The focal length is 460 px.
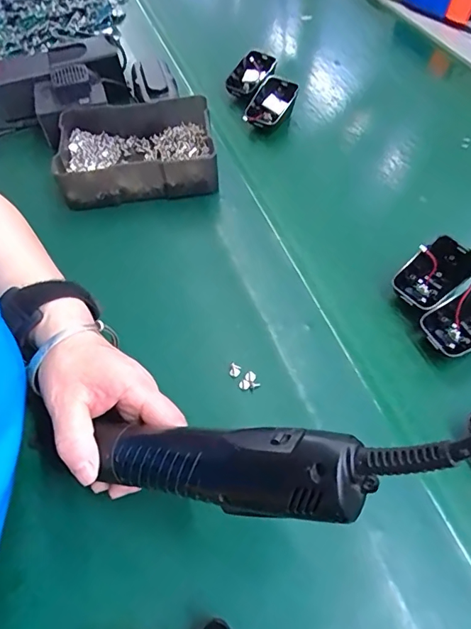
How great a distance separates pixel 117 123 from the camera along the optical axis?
517 mm

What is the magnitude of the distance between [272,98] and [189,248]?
0.234 meters

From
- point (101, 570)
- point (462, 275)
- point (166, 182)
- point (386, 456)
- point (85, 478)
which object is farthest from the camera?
point (166, 182)

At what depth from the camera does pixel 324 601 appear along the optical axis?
27.5 cm

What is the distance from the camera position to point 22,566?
0.945 feet

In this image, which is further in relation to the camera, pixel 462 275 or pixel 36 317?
pixel 462 275

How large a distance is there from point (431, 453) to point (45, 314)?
0.832 feet

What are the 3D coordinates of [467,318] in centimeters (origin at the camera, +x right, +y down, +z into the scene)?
(19.0, 0.3, 37.9)

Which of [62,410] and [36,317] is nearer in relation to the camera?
[62,410]

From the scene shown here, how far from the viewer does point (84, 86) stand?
20.29 inches

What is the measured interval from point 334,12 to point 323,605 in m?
0.981

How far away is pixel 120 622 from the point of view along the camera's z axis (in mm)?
274

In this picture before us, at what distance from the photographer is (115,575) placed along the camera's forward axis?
0.289m

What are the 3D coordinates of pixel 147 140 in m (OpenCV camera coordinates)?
(-0.099, -0.196, 0.524)

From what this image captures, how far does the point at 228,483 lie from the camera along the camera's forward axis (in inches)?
8.65

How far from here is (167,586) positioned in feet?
0.938

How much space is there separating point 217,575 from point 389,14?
84.9 centimetres

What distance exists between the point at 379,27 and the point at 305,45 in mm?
258

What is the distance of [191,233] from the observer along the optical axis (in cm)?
47.9

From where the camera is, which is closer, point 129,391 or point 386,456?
point 386,456

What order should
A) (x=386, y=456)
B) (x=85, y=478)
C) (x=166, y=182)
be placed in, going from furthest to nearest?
(x=166, y=182) → (x=85, y=478) → (x=386, y=456)

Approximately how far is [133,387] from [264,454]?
0.347 ft

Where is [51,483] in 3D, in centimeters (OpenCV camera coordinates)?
(-12.6, 11.6, 31.7)
